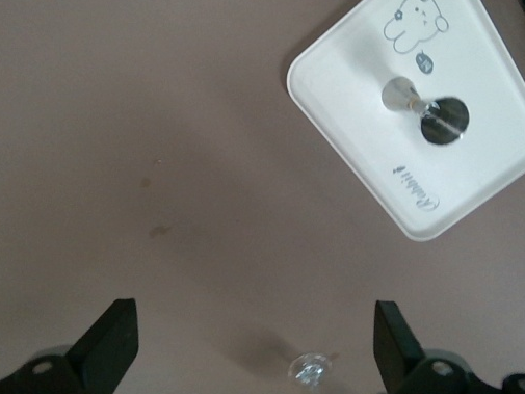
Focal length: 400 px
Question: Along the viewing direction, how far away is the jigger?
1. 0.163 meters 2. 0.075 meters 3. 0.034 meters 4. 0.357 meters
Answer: 4.

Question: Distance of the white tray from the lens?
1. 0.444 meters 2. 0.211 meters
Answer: 1.

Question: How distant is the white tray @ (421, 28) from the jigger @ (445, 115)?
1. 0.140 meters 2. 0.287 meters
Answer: 1.

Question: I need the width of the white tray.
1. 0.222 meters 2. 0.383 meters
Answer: 1.

